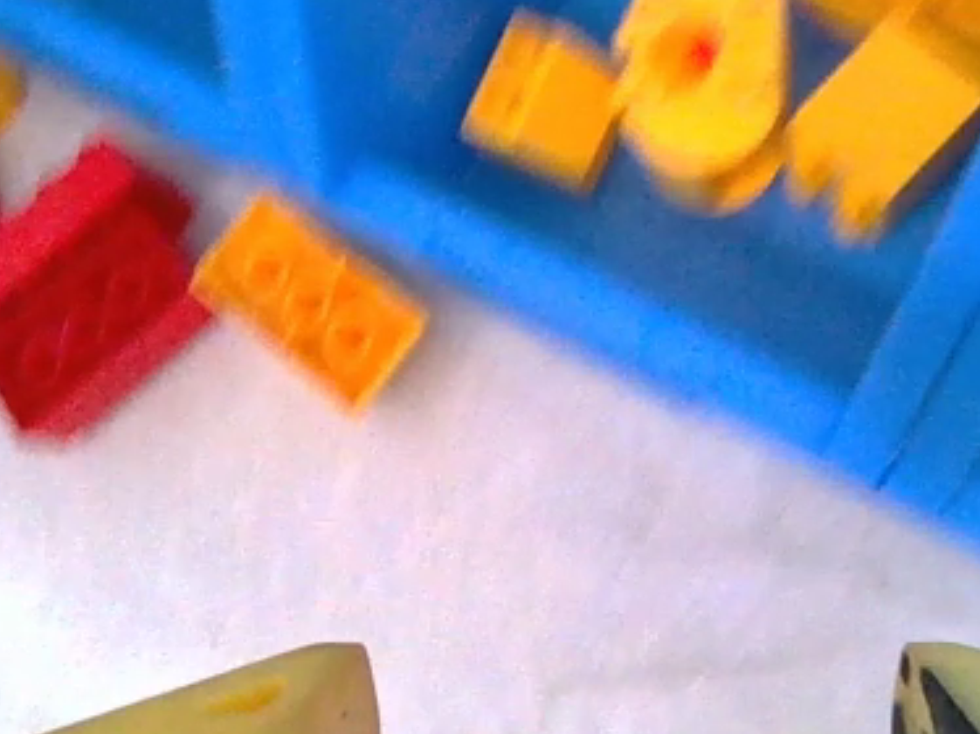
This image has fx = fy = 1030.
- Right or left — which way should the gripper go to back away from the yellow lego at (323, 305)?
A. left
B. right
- B. right
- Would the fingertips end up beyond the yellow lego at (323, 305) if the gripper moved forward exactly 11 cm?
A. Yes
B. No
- B. No
